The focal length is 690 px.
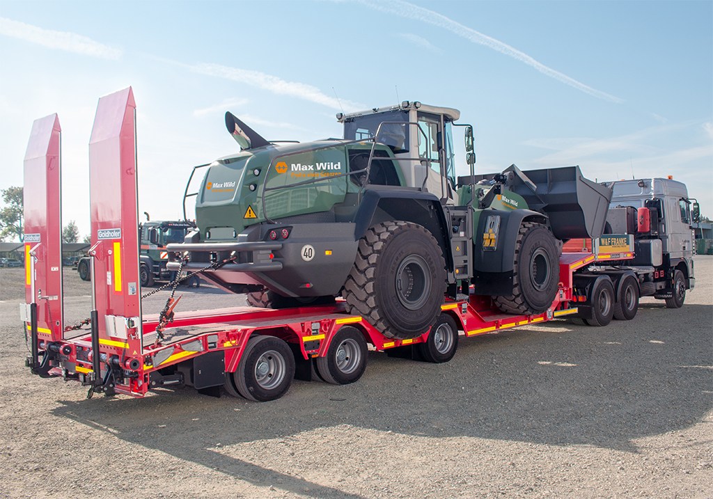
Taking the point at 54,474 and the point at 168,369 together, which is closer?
the point at 54,474

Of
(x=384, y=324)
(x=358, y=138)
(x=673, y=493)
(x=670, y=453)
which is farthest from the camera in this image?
(x=358, y=138)

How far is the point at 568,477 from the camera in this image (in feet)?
16.1

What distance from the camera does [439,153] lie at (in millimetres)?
10016

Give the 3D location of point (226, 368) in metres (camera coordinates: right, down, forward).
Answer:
(-1.31, 1.20, 6.94)

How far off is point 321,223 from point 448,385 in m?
2.42

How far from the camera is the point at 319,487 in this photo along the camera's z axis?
477 cm

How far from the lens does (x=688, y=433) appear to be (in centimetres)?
601

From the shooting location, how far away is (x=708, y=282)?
82.1 ft

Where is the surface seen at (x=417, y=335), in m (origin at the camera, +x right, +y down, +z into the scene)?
(0.78, 1.10, 8.77)

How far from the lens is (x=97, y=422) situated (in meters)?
6.56

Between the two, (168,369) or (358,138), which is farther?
(358,138)

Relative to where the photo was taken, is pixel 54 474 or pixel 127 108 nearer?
pixel 54 474

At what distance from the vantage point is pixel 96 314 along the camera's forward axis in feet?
21.3

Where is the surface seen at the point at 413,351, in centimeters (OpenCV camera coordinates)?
(78, 141, 946)

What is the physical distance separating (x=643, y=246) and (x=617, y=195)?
5.86 feet

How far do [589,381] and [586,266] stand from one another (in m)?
6.40

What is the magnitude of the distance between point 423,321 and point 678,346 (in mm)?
4589

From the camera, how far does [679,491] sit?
183 inches

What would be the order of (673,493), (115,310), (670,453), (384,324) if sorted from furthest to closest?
(384,324) > (115,310) > (670,453) > (673,493)

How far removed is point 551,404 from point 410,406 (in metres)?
1.45

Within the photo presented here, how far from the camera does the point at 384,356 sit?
9922 millimetres

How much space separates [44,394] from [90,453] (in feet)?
8.12
